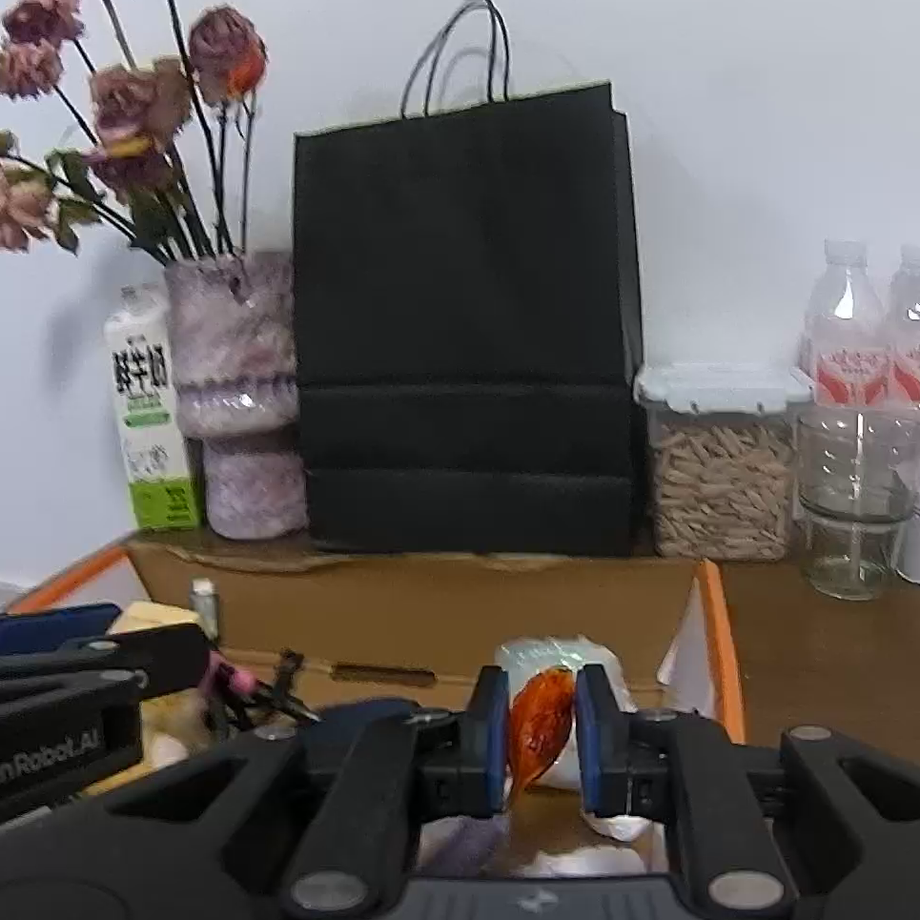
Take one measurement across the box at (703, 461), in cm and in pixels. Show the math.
Actual size ≈ 9.9 cm
Edge pixels: (652, 460), (795, 463)
Size in the image = √((795 − 652)² + (463 − 460)²) = 143 px
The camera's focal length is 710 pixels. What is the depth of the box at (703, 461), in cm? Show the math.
Distance = focal length × actual size ÷ size in the image = 710 × 9.9 ÷ 143 = 49.2 cm
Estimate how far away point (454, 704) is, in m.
0.342
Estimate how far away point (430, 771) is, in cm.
8.8
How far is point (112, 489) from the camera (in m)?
0.756
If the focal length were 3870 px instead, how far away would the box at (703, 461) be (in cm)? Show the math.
Distance = focal length × actual size ÷ size in the image = 3870 × 9.9 ÷ 143 = 267.9 cm
